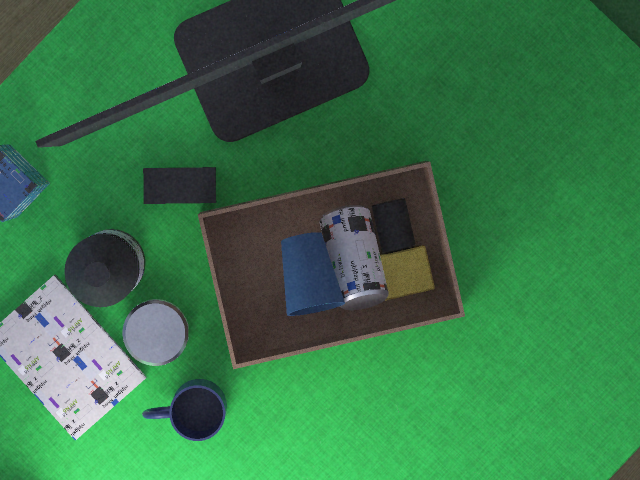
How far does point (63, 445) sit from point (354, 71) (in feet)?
2.02

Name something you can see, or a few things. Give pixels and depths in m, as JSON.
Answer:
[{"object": "can", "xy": [354, 256], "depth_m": 3.714}, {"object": "mug", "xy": [194, 410], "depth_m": 3.816}]

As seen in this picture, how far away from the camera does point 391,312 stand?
3.82m

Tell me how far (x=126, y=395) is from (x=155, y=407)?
4.9 centimetres

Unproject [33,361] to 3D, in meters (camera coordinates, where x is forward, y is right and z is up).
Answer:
(3.796, -0.371, -0.157)

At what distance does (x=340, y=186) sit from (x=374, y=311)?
0.17 m

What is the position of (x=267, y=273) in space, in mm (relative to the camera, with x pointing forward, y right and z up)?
(3812, -68, -44)

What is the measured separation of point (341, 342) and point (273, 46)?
491 mm

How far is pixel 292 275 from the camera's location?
3.68 meters

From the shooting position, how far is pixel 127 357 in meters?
3.80

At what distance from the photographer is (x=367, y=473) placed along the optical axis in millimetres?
3826

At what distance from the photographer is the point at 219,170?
3809 mm

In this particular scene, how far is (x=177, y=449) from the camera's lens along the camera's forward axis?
12.539 ft

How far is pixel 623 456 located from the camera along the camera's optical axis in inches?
150.77

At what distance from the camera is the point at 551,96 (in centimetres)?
381.1
